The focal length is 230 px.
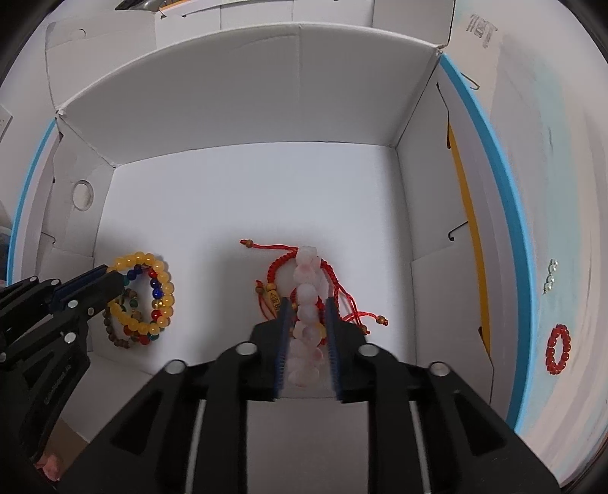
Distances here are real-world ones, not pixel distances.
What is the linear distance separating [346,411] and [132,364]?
0.665 ft

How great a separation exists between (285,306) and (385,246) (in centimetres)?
10.7

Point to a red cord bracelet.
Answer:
(277, 262)

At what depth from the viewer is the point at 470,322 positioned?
0.328 ft

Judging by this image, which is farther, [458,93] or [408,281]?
[408,281]

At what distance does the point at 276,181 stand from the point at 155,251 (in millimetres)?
128

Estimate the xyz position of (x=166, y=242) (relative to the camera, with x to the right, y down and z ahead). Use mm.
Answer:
(-129, -5, 182)

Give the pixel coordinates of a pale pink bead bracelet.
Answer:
[306,296]

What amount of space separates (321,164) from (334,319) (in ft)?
0.48

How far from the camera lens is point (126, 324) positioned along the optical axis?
133 millimetres

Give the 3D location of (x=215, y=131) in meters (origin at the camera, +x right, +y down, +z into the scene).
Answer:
(-0.086, -0.107, 0.183)

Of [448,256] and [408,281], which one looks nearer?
[448,256]

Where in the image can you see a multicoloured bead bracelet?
[129,330]

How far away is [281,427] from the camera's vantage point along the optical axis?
0.16m

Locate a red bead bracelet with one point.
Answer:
[558,349]

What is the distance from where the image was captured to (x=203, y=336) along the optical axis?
16.5 centimetres

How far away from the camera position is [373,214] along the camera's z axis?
0.622 feet

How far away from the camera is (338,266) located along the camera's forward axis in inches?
7.05

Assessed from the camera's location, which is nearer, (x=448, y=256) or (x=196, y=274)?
(x=448, y=256)

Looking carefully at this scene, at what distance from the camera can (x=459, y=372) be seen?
0.332 feet

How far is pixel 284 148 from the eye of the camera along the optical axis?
20.4 cm
